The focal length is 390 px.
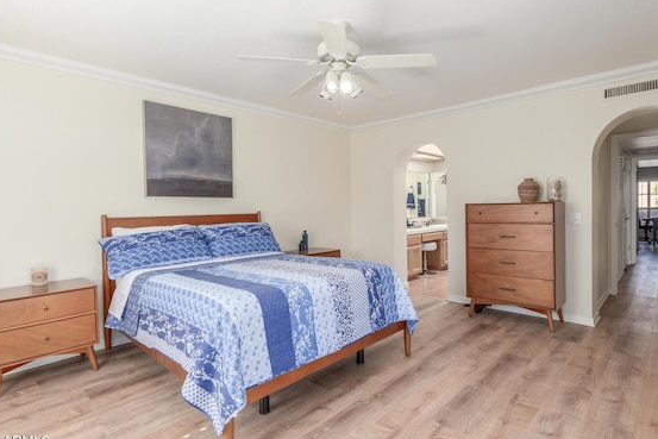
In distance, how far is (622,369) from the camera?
110 inches

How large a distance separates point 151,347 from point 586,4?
139 inches

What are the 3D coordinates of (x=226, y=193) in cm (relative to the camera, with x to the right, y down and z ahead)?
(-114, -30, 441)

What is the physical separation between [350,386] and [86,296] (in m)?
2.05

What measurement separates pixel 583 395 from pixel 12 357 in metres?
3.75

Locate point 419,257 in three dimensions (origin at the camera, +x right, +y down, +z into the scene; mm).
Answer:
(1537, 639, 6517)

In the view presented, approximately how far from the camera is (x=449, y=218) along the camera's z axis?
4.87 m

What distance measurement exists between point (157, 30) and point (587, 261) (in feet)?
14.2

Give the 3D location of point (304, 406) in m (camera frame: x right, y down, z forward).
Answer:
(-0.15, 1.17, 2.48)

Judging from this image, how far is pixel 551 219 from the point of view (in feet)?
11.9

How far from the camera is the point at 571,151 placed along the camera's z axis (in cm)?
383

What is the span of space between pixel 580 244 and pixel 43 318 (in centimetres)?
471

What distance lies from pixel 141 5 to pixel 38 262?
2194 mm

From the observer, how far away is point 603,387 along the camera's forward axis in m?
2.55

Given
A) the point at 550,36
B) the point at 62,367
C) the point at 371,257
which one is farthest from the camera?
the point at 371,257

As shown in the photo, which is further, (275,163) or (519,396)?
(275,163)

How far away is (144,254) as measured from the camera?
3.27 meters

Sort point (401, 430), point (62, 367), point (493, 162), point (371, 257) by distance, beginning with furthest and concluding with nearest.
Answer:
point (371, 257), point (493, 162), point (62, 367), point (401, 430)

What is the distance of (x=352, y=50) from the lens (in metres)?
2.56

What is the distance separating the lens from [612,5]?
2273 mm

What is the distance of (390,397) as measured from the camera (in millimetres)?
2536

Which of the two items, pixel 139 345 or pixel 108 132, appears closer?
pixel 139 345

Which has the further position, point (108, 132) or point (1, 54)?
point (108, 132)
